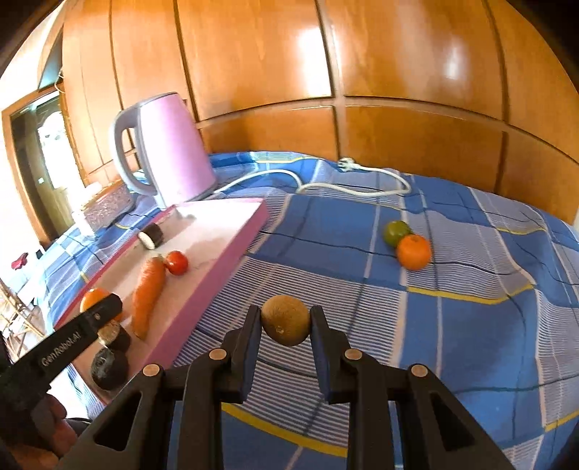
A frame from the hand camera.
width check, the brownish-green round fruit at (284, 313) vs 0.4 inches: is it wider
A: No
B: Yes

B

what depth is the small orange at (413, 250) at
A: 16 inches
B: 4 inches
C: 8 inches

C

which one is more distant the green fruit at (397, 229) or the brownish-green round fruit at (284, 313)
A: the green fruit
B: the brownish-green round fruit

A

